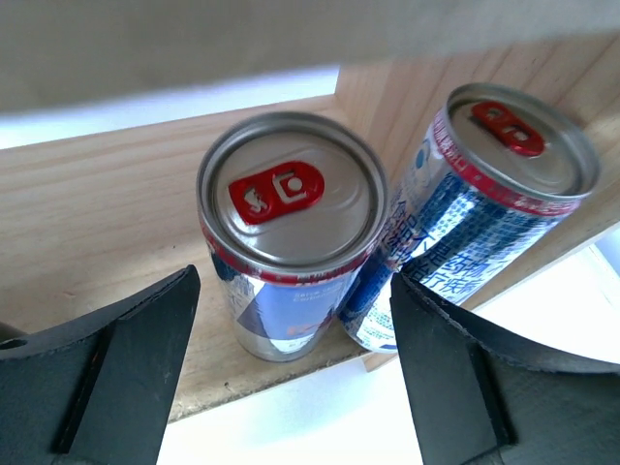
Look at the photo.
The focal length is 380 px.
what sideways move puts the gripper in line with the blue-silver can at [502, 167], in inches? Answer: right 2.4
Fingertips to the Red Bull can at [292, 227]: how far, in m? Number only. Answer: 0.056
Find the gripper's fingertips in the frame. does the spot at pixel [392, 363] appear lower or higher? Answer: lower
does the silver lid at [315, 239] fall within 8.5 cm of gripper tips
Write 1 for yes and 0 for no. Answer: 1
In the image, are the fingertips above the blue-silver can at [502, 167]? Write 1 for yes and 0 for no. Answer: 0
